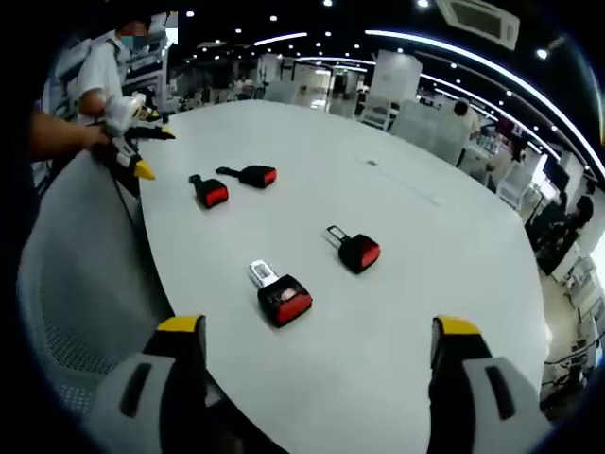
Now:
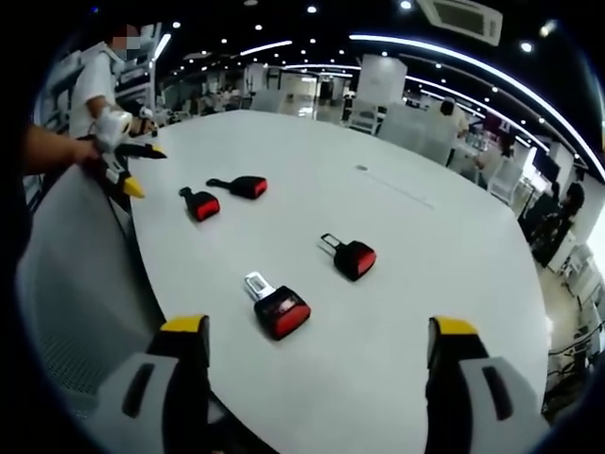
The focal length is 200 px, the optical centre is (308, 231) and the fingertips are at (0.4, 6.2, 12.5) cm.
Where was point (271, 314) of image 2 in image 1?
[274, 302]
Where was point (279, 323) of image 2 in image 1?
[281, 311]
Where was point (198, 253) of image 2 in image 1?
[204, 240]
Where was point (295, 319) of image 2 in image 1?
[297, 308]
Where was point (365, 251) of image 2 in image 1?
[370, 245]
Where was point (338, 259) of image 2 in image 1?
[343, 251]
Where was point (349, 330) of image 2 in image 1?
[349, 322]
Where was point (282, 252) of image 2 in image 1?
[287, 241]
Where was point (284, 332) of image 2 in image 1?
[285, 320]
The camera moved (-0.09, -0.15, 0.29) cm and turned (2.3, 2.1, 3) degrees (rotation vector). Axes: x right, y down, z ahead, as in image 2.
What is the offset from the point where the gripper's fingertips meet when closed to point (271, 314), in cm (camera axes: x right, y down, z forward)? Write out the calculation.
Match in image 1: (274, 302)
Lens distortion: small
With the camera's turn undone = (274, 302) rotated by (-2.3, -2.1, -3) degrees = (270, 314)
Disparity in x = 270 - 271 = -1 px, too small to triangulate
Depth by eye ≈ 19.0 cm
Right of the camera ≈ -3.8 cm
Down from the camera ≈ 8.5 cm
Offset = (right, down, depth) - fingertips = (-3.8, 8.5, 19.0) - (0.4, 6.2, 12.5) = (-4.2, 2.3, 6.5) cm
Would closing now pinch that exact spot? no
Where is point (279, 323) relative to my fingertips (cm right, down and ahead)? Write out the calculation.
Match in image 1: (281, 311)
Lens distortion: small
With the camera's turn undone = (281, 311) rotated by (-2.3, -2.1, -3) degrees = (278, 322)
Disparity in x = 278 - 279 = -1 px, too small to triangulate
Depth by eye ≈ 18.6 cm
Right of the camera ≈ -3.0 cm
Down from the camera ≈ 9.3 cm
Offset = (right, down, depth) - fingertips = (-3.0, 9.3, 18.6) - (0.4, 6.2, 12.5) = (-3.4, 3.1, 6.1) cm
Would closing now pinch that exact spot? no
